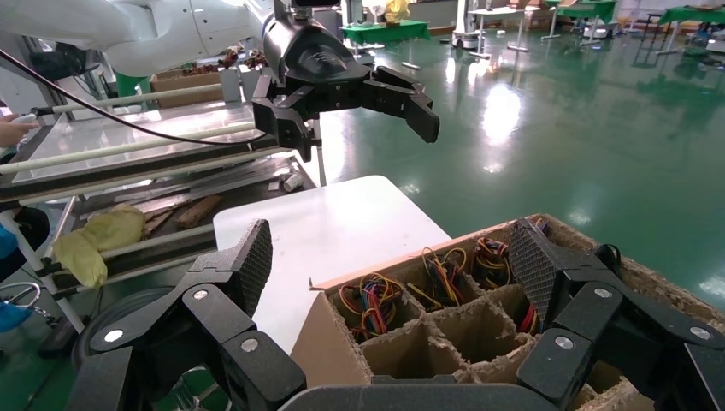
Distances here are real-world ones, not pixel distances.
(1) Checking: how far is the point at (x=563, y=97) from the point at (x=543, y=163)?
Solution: 1.71 meters
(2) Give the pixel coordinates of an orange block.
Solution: orange block not visible
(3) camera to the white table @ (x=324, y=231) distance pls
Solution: 0.99 meters
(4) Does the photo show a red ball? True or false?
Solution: false
